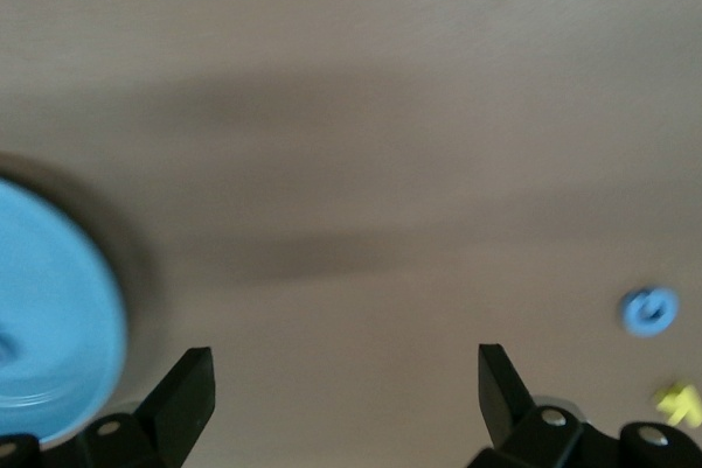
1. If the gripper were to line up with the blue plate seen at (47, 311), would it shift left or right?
left
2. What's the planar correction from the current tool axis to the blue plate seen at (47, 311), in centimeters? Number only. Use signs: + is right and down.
[-20.1, 3.3]
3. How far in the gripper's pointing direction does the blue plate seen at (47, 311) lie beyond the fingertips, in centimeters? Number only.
12.5
